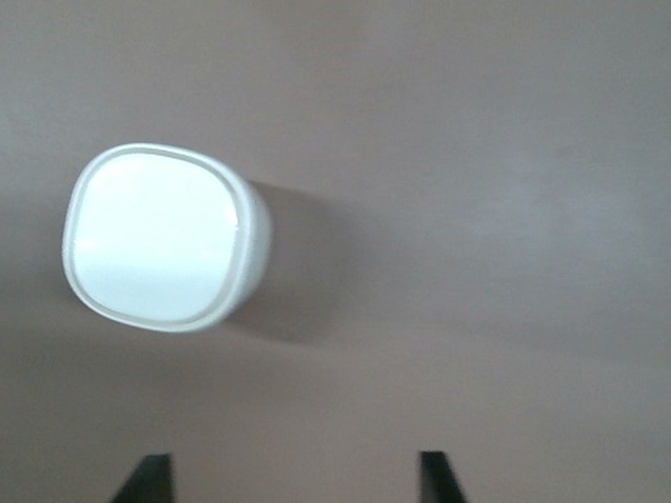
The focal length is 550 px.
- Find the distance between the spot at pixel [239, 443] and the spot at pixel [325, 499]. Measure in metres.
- approx. 0.097 m
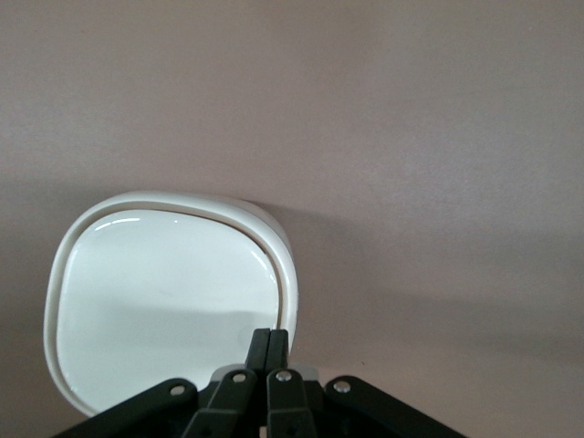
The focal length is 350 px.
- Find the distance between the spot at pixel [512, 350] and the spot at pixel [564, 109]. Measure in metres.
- approx. 0.214 m
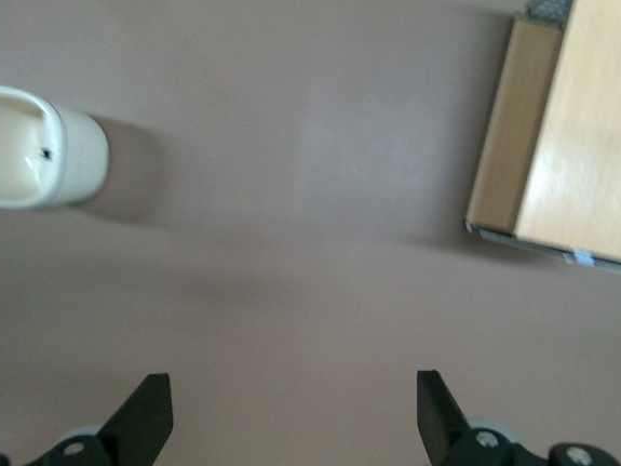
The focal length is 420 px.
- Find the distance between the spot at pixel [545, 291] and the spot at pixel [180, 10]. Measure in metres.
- approx. 0.651 m
